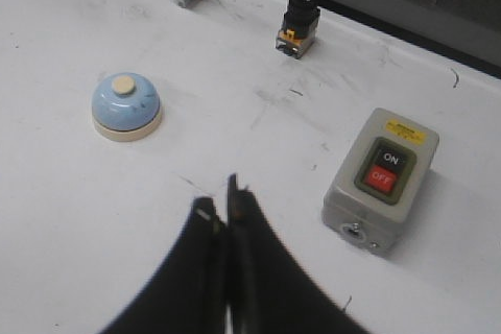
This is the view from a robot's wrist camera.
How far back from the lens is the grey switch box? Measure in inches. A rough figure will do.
14

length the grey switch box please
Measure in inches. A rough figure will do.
4

